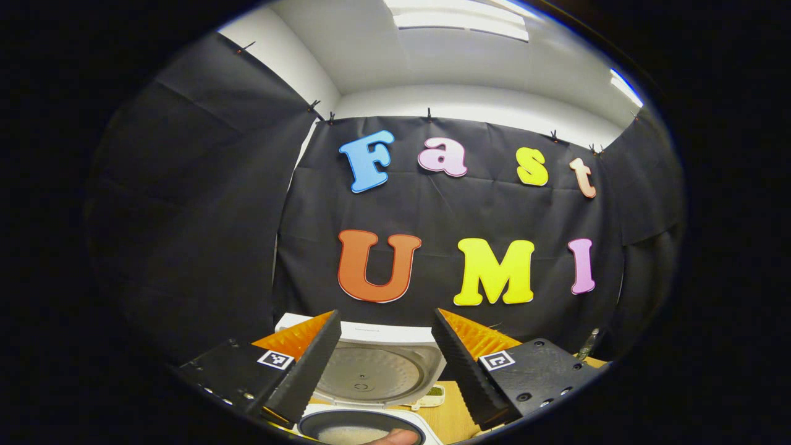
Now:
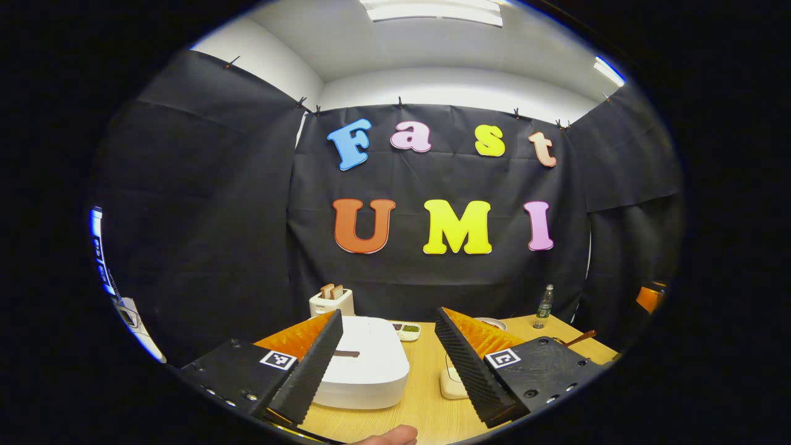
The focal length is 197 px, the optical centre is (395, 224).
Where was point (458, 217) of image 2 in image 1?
[499, 261]
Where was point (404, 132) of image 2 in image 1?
[434, 150]
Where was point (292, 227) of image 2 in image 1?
[284, 258]
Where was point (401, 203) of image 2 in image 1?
[429, 240]
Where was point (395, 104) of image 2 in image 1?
[423, 117]
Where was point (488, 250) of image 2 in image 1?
[529, 297]
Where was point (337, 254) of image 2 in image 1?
[339, 300]
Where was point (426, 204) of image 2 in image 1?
[461, 243]
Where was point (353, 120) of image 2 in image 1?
[373, 131]
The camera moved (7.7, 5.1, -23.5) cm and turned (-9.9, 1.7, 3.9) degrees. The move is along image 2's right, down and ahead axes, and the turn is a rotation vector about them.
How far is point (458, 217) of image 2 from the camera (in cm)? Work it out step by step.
In image 1: (499, 261)
Lens distortion: too large to triangulate
Depth by eye ≈ 94.7 cm
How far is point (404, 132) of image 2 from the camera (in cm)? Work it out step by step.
In image 1: (434, 150)
Lens distortion: too large to triangulate
Depth by eye ≈ 100.1 cm
